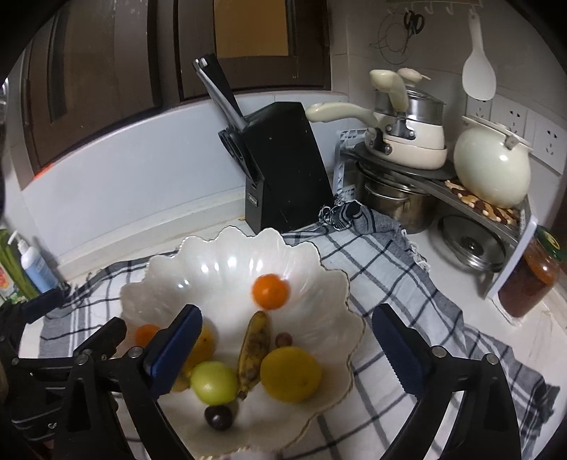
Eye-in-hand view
> Find the real distance, not the image one, between the spot at (349, 99) and the spot at (271, 97). Report lengths in cm. A rough figure will do.
20
> How far into the scene is the spot at (271, 97), counting from the camera? Report lengths in cm. A rough figure will do.
36
> Estimate depth: the spot at (238, 295). Report lengths in cm. A rough figure will do.
29
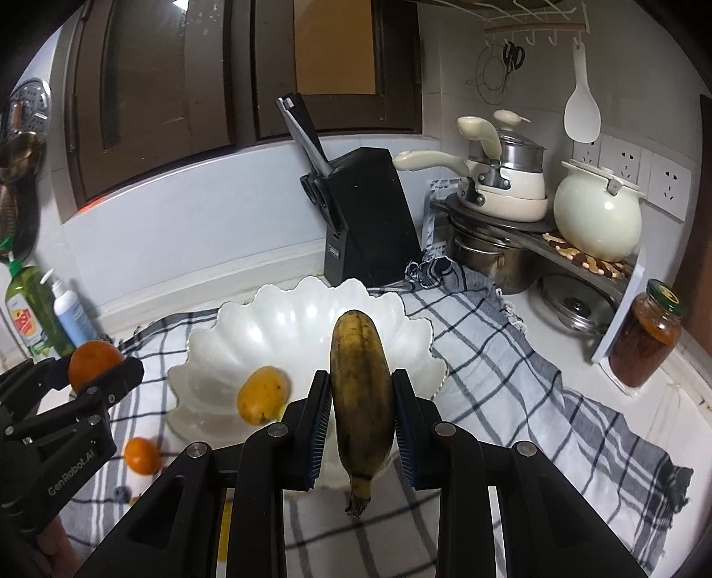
> Find the real distance, not the image one, between the spot at (433, 436) and the spot at (469, 194). Report lengths in cm. A rough figure will do.
44
> How far into the scene is the spot at (433, 436), counting from the camera? Report lengths in cm. A rough figure will do.
7
> Estimate depth: the spot at (484, 258). Report lengths in cm. A rough figure will do.
42
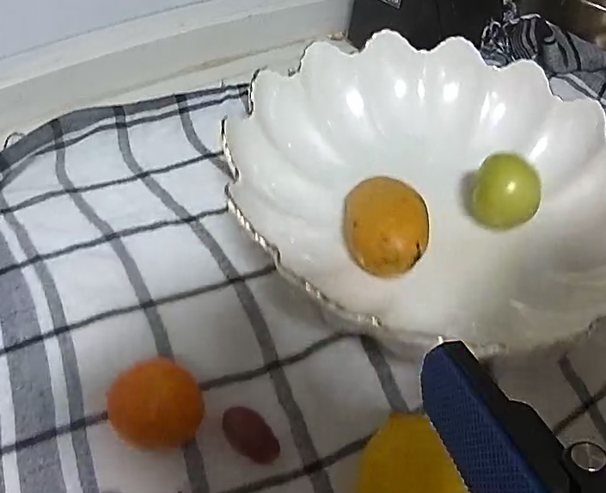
> Find the real distance, not the image one, between the spot at (128, 126) and the spot at (413, 310). Report lengths in cm. A rough figure will do.
27
> How far into the scene is the spot at (578, 265), counting from the camera? Report lengths in cm. A rough figure will do.
31
> Estimate depth: the spot at (393, 459). Report lengths in cm. A rough figure will do.
21
